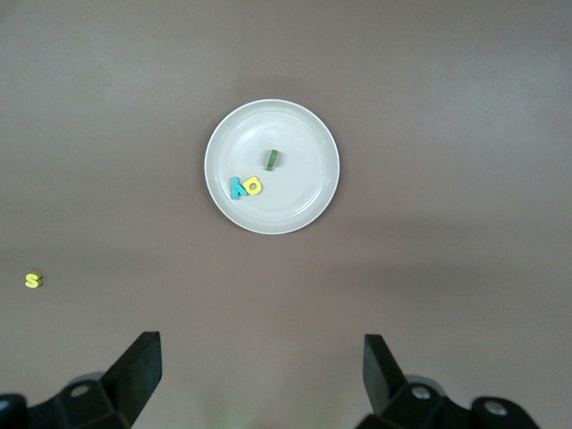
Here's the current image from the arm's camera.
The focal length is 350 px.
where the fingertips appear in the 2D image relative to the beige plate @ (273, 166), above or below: below
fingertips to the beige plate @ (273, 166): 15 inches
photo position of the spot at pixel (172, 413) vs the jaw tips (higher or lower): lower
